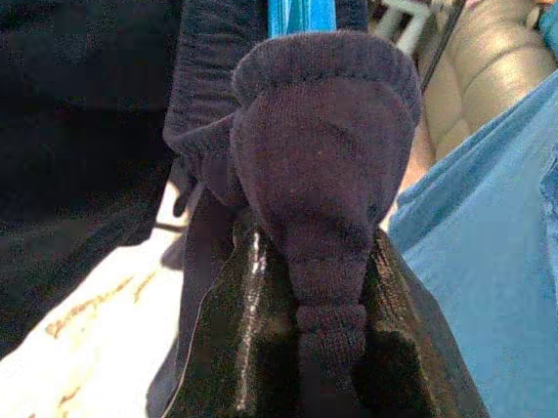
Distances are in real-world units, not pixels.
The segment joining the spot at <397, 159> and the spot at <102, 395> has a length of 81.9 centimeters.
The spot at <543, 8> sits 98.4 centimeters from the camera.
Relative to the camera, the spot at <333, 410> sits at a depth of 6.2 centimeters.
Comparing the spot at <381, 253> with the spot at <102, 395>, the object at greater depth is the spot at <102, 395>.
The vector from the spot at <245, 89> to the spot at <381, 253> has a length of 3.6 centimeters.
Of the two, the spot at <245, 89> and the spot at <108, 316>, the one nearest the camera is the spot at <245, 89>.
The spot at <397, 159> is at a depth of 6.6 centimeters.
